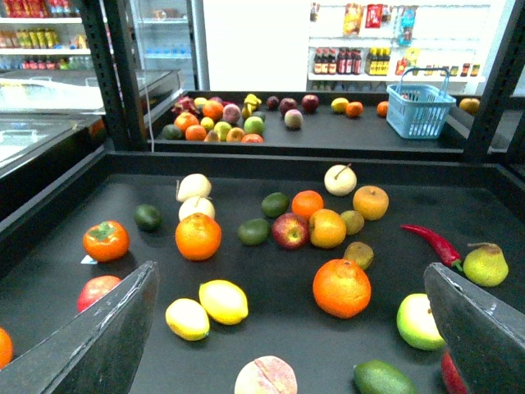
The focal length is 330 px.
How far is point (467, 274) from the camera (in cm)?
65.8
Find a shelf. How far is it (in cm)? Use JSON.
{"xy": [271, 271], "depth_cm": 70.3}
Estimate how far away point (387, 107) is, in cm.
164.3
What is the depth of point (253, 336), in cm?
56.9
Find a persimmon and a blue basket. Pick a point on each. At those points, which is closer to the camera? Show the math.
Persimmon: at (105, 240), depth ~ 67.7 cm
Blue basket: at (419, 111), depth ~ 132.4 cm
Compare the depths: 67.7 < 132.4
Answer: persimmon
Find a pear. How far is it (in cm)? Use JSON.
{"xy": [486, 264], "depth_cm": 62.8}
